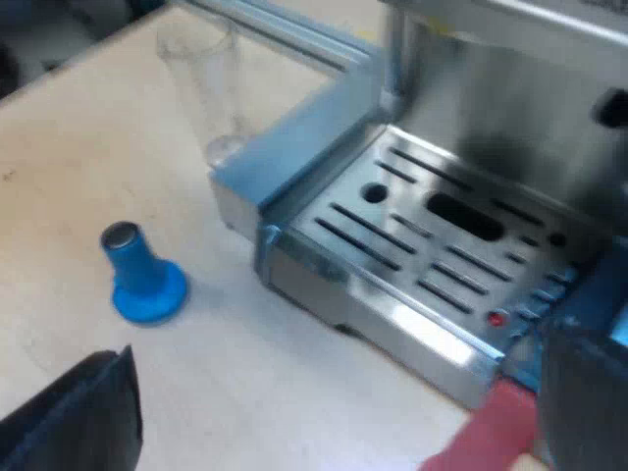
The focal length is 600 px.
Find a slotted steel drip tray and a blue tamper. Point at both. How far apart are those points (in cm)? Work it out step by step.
Slotted steel drip tray: at (481, 257), depth ≈ 35.3 cm
Blue tamper: at (149, 293), depth ≈ 38.7 cm
Gap in the image plane ≈ 20.6 cm
Depth gap = 38.7 - 35.3 = 3.4 cm
Total distance = √(gap in the image plane² + depth gap²) = √(20.6² + 3.4²) = 20.9 cm
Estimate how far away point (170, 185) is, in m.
0.50
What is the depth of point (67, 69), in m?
0.62
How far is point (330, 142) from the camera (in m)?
0.44
